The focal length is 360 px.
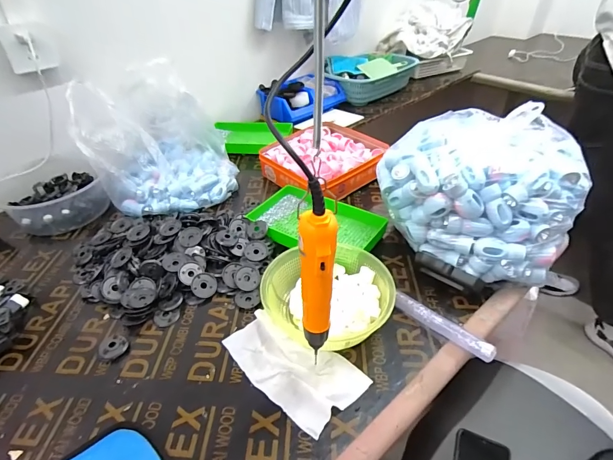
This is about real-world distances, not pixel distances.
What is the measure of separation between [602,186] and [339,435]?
1.216 metres

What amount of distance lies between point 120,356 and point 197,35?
3.406 ft

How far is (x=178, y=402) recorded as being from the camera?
1.533 feet

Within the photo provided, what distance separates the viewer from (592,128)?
3.749 feet

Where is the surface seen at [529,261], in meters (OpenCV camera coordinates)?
(0.335, 0.048, 0.572)

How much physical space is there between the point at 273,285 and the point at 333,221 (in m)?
0.271

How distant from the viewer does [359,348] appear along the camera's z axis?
0.528 metres

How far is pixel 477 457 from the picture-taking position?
580 mm

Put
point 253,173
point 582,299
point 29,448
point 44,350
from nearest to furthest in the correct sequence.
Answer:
point 29,448, point 44,350, point 253,173, point 582,299

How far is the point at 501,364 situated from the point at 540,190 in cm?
35.3

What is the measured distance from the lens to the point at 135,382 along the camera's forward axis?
19.35 inches

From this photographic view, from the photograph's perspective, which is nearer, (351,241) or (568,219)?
(568,219)

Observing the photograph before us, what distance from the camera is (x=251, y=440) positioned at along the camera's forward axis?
1.414 feet

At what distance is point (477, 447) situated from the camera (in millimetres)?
589

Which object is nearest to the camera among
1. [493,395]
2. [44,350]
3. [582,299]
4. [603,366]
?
[44,350]

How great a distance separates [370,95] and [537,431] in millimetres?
992

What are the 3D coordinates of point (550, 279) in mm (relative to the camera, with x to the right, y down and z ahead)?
(990, 201, 1548)

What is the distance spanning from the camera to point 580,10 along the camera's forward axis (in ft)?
6.055

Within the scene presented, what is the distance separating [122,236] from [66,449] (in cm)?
36.1

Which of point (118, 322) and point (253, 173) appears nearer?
point (118, 322)

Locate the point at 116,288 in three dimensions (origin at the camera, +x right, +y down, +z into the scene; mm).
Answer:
(-323, 99, 598)

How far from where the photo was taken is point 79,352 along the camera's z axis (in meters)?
0.530

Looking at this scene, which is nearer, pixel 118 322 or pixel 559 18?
pixel 118 322
